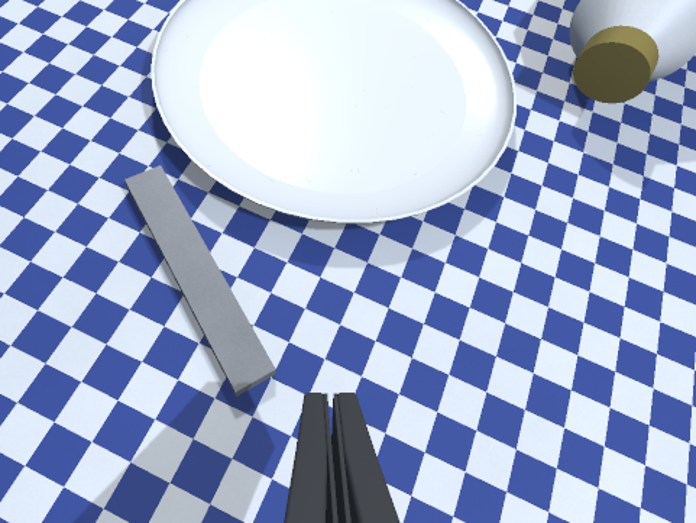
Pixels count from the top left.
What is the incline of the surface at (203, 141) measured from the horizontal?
approx. 20 degrees
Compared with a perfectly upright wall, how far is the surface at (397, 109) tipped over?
approx. 90 degrees
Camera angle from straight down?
approx. 28 degrees
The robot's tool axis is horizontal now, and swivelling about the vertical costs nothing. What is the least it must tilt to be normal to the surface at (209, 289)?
approx. 90 degrees
